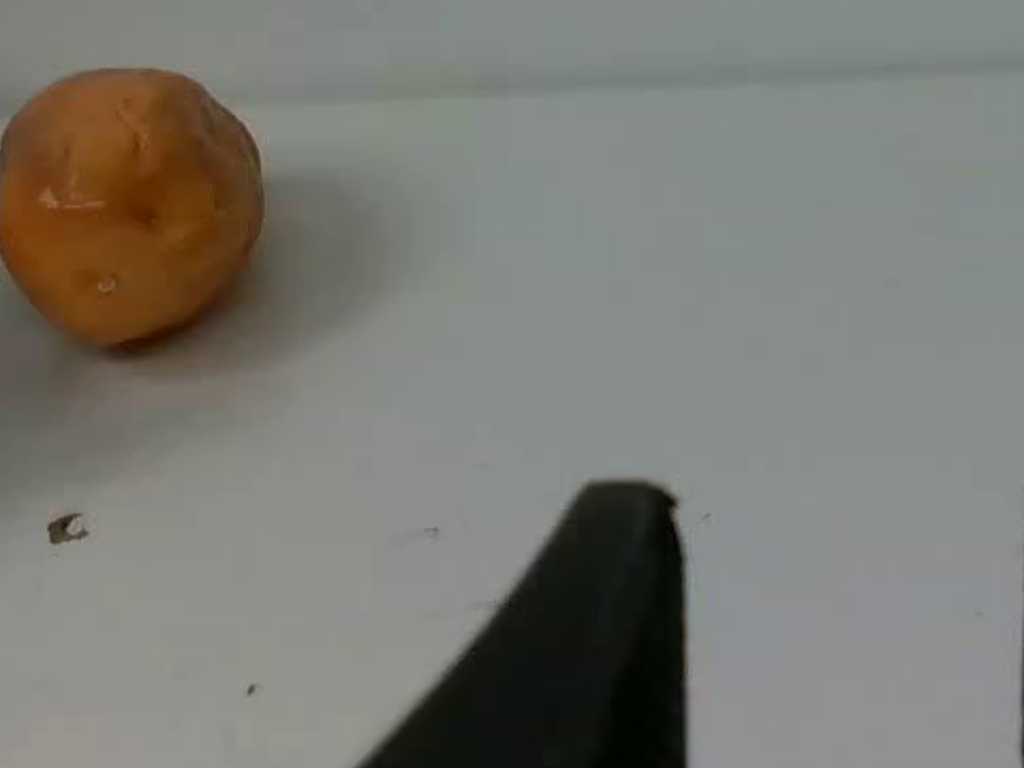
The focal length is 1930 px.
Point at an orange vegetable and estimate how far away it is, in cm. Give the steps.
Pixel: (125, 217)
Opposite edges: (128, 69), (128, 343)
Size in pixels = 343 − 69 = 274 px
Actual size ≈ 6.6 cm
Distance = focal length × actual size ÷ size in pixels = 1930 × 6.6 ÷ 274 = 46.5 cm
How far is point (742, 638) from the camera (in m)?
0.382
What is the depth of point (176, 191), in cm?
45.4
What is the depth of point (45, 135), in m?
0.455
